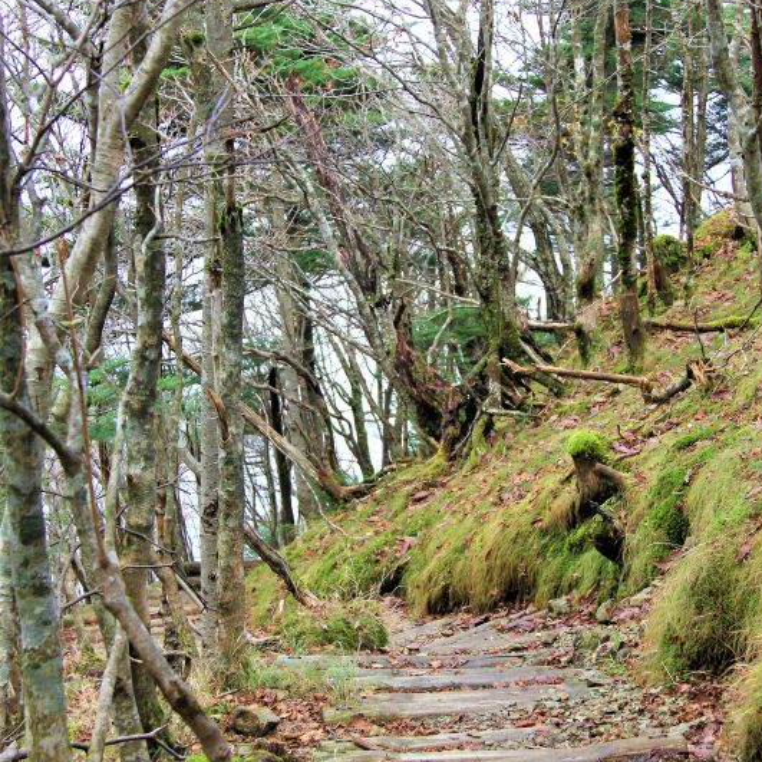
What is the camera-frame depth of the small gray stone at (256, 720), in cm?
561.5
